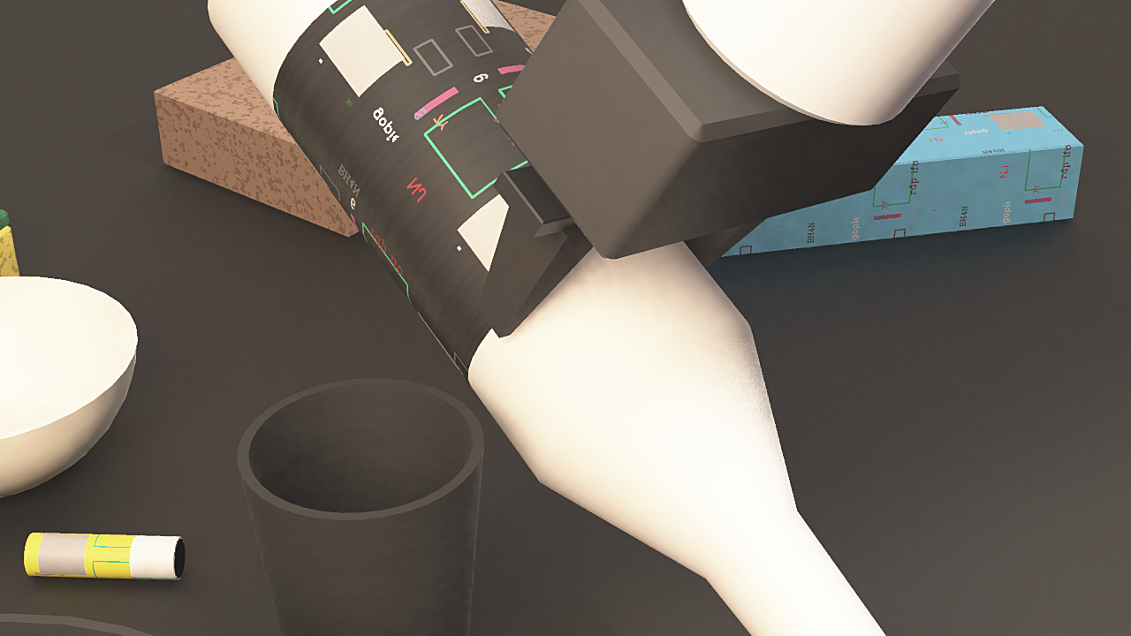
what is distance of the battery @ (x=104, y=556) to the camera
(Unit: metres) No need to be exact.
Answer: 0.58 m
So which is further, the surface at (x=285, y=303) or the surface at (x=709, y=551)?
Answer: the surface at (x=285, y=303)
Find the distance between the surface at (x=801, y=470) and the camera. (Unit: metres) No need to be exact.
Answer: 0.64 m
